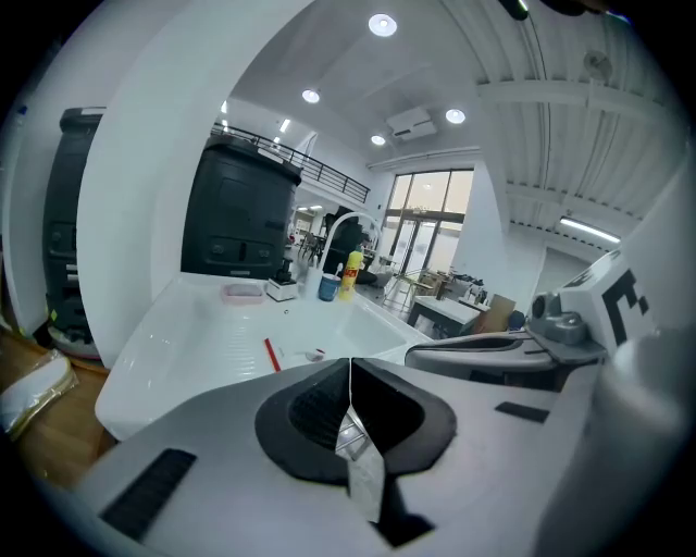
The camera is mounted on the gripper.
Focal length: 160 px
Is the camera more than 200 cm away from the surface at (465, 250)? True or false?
true
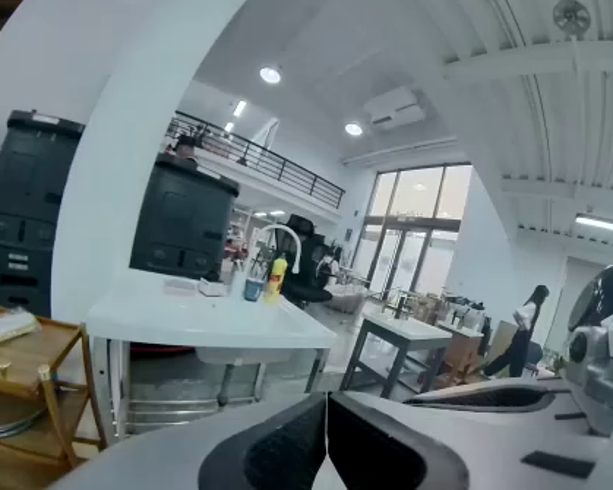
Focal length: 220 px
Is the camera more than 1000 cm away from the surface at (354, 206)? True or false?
false
